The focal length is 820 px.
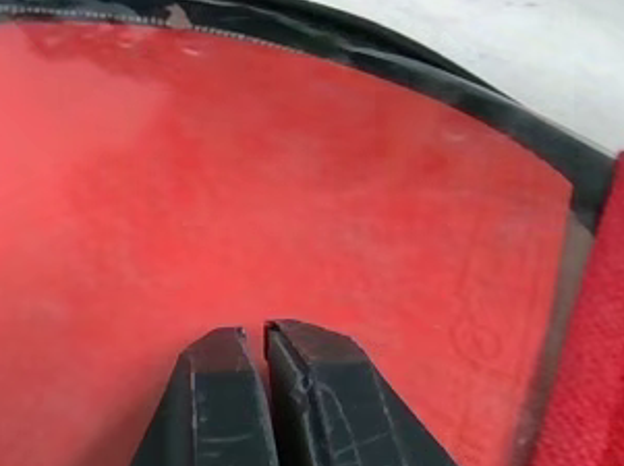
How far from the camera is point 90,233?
0.393 ft

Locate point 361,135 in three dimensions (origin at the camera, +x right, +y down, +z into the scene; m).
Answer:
(0.008, -0.017, 0.144)

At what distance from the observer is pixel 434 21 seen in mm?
217

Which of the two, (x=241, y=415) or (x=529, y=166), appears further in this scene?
(x=529, y=166)

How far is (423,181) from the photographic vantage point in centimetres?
13.8

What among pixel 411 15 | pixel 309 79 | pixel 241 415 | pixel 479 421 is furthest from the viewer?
pixel 411 15

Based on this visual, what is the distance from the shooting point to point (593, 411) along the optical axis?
0.368ft

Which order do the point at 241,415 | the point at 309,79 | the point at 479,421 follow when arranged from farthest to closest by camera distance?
1. the point at 309,79
2. the point at 479,421
3. the point at 241,415

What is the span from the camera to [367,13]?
8.51 inches

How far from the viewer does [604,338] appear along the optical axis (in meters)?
0.120

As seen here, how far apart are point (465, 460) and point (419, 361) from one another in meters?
0.016

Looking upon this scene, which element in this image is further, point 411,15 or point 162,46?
point 411,15

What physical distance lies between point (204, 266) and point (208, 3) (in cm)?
6.9

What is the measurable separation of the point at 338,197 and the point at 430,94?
0.102ft

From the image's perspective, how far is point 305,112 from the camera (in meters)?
0.147

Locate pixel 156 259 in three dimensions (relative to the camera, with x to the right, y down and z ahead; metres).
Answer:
(-0.023, 0.004, 0.119)

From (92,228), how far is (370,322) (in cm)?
4.4

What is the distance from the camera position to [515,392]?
0.376 ft

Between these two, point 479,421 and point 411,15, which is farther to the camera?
point 411,15

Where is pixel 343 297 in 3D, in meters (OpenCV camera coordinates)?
(0.004, 0.010, 0.123)

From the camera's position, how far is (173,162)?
13.3 cm

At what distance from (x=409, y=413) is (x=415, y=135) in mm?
74

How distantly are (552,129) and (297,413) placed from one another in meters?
0.089
